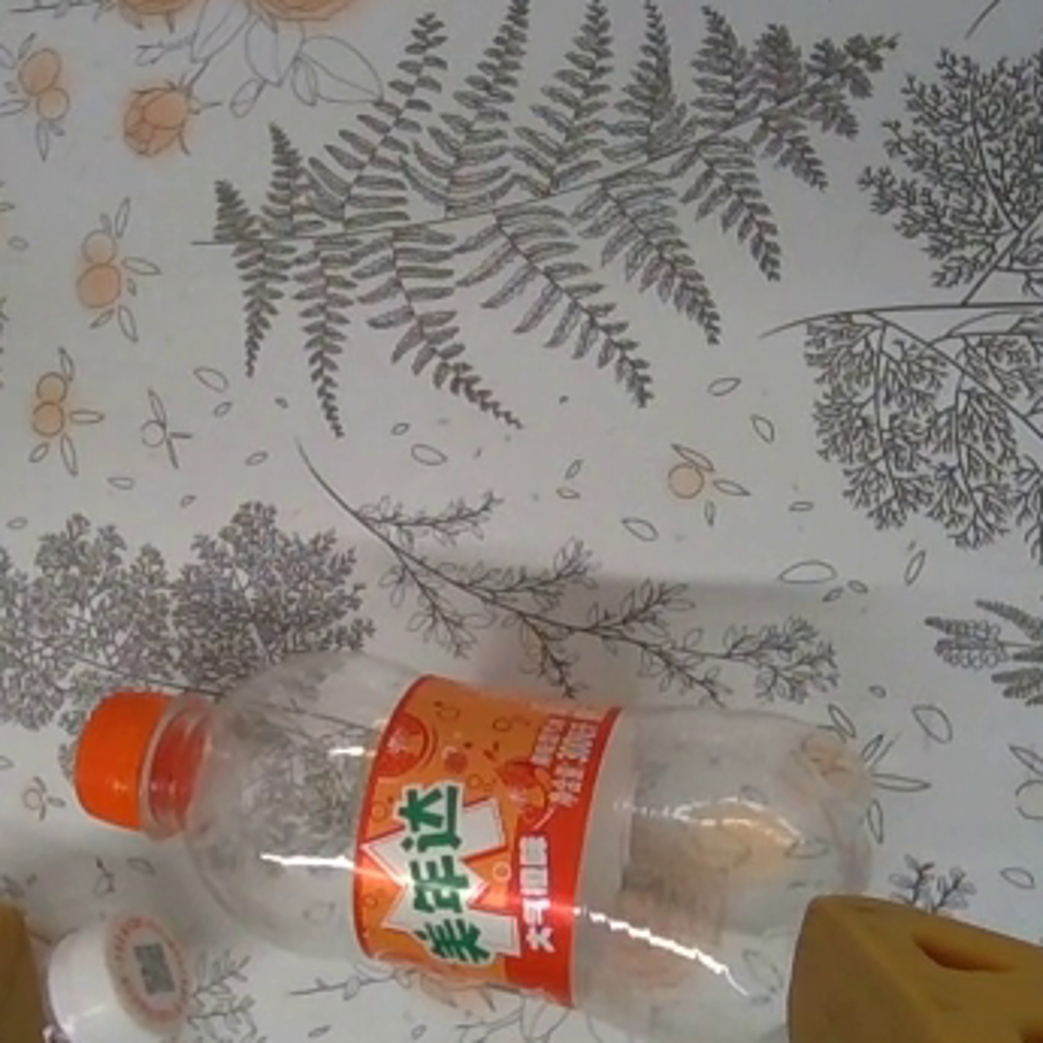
From the camera's view, the space between the white cap at (x=119, y=974) and the orange label at (x=482, y=778) lies on which side of the orange label at (x=482, y=778), right or left? Answer: Left.
If the orange label at (x=482, y=778) tows the white cap at (x=119, y=974) behind it, which way is the pair heading in the image, left or right? Answer: Right.
